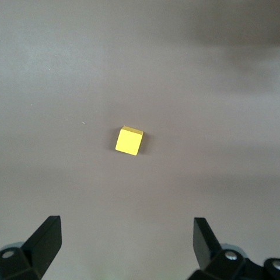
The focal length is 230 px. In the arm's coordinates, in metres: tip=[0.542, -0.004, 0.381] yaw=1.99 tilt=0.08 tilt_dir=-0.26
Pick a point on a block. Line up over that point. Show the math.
Block: at (129, 141)
Spot straight below the gripper: (146, 136)
Offset right in the image ≈ -0.035 m
Offset up in the image ≈ -0.003 m
Image right, in the arm's axes = (cos(yaw), sin(yaw)) = (cos(1.99), sin(1.99)) = (-0.407, 0.913)
Image up, in the arm's axes = (-sin(yaw), cos(yaw)) = (-0.913, -0.407)
Move = offset right * image right + offset up * image up = -0.035 * (-0.407, 0.913) + (-0.003) * (-0.913, -0.407) = (0.017, -0.031) m
Target = tip + move = (0.542, -0.004) + (0.017, -0.031) = (0.559, -0.035) m
Length of the move = sqrt(0.017^2 + (-0.031)^2) = 0.035 m
Lined up to begin with (within 0.02 m)? 0.035 >= 0.02, so no
